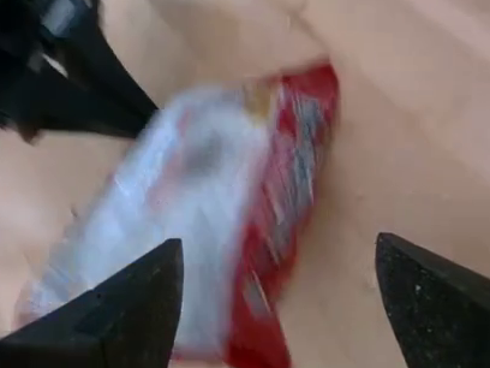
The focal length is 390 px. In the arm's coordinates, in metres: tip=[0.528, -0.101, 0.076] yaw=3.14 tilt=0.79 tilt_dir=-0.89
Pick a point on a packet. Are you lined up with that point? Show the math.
Packet: pixel (207, 217)
Spot straight below the gripper: (357, 267)
Offset right in the image ≈ -0.041 m
Offset up in the image ≈ 0.018 m
Image right, in the arm's axes = (cos(yaw), sin(yaw)) = (cos(3.14), sin(3.14)) = (-1.000, 0.002)
Image up, in the arm's axes = (-sin(yaw), cos(yaw)) = (-0.002, -1.000)
Move = offset right × image right + offset up × image up = -0.041 × (-1.000, 0.002) + 0.018 × (-0.002, -1.000) = (0.041, -0.018) m
Goal = tip + move = (0.528, -0.101) + (0.041, -0.018) = (0.569, -0.119) m
Distance to move = √(0.041² + (-0.018)²) = 0.045 m
Lined up (within 0.02 m)? 0.045 ≥ 0.02, so no
